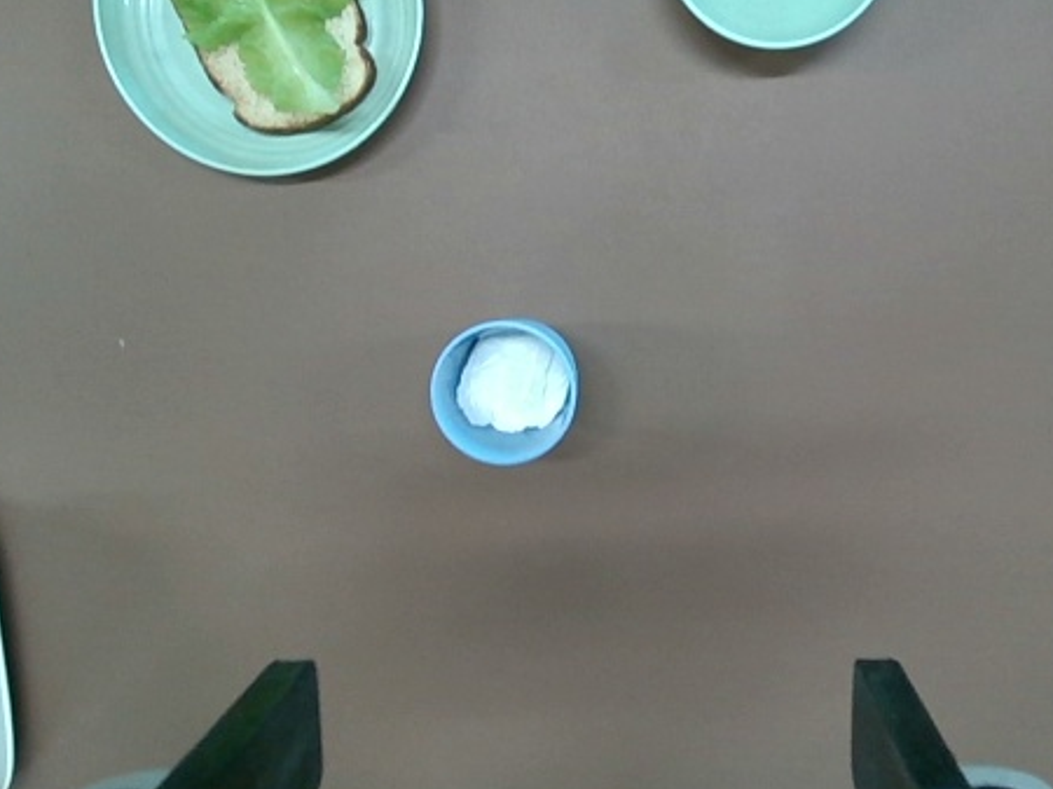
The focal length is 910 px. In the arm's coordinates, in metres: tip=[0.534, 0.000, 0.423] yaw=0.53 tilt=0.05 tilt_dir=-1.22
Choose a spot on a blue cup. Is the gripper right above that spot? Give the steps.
Blue cup: pixel (480, 443)
Spot straight below the gripper: (636, 342)
Offset right in the picture ~ -0.093 m
Offset up in the picture ~ -0.051 m
Picture right, in the arm's axes = (cos(yaw), sin(yaw)) = (cos(0.53), sin(0.53)) = (0.863, 0.506)
Picture up, in the arm's axes = (-sin(yaw), cos(yaw)) = (-0.506, 0.863)
Move = offset right * picture right + offset up * picture up = -0.093 * (0.863, 0.506) + (-0.051) * (-0.506, 0.863) = (-0.054, -0.091) m
Goal = tip + move = (0.534, 0.000) + (-0.054, -0.091) = (0.480, -0.091) m
Distance to move = sqrt((-0.054)**2 + (-0.091)**2) = 0.106 m
Lined up (within 0.02 m)? 0.106 >= 0.02, so no
